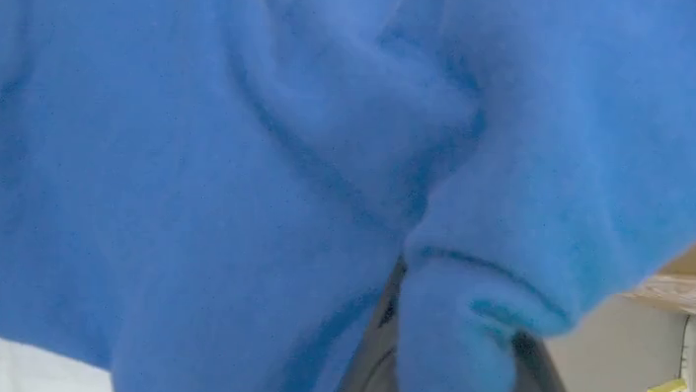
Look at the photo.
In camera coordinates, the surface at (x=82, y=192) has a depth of 14cm.
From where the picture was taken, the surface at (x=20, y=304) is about 14cm away.
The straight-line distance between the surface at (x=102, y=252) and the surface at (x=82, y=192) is 2cm.
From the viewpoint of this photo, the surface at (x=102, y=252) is 13cm away.
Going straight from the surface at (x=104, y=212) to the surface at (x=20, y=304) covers 3cm.
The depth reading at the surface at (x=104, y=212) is 14cm.
